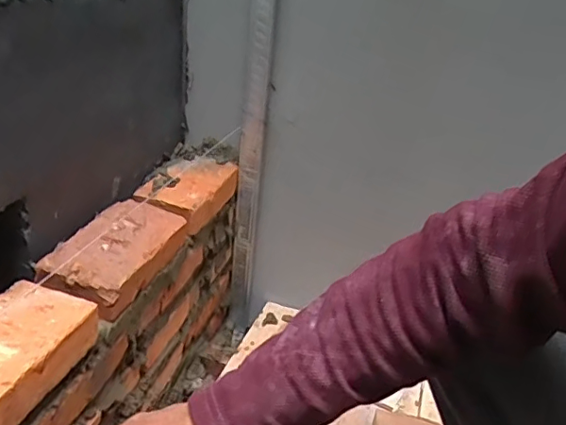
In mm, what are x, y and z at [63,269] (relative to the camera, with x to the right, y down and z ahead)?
(-234, 61, 581)

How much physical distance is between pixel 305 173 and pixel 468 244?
62.2 cm

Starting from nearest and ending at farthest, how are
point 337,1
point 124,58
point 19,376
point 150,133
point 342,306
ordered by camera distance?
point 342,306 < point 19,376 < point 124,58 < point 150,133 < point 337,1

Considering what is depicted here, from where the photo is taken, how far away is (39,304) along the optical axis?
20.71 inches

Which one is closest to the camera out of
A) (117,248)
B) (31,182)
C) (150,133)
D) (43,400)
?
(43,400)

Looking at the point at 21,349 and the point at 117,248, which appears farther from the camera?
the point at 117,248

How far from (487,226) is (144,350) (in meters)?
0.497

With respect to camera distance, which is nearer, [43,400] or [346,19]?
[43,400]

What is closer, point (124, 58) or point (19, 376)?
point (19, 376)

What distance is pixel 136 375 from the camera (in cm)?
67.9

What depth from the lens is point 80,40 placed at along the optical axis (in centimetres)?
59.9

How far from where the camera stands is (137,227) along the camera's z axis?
67.6 centimetres

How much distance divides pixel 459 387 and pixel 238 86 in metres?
0.557

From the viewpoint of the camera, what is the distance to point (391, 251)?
0.389 meters

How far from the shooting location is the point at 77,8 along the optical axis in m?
0.586

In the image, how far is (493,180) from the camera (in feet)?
3.294

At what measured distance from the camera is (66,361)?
50.6cm

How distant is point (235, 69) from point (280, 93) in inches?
3.06

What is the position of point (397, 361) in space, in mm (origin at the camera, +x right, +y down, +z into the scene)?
(78, 100, 368)

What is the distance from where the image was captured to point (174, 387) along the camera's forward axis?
82.2cm

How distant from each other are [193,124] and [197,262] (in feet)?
0.796

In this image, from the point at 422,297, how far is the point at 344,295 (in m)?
0.056

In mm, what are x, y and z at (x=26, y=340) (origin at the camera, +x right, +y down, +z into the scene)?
(-226, 113, 481)
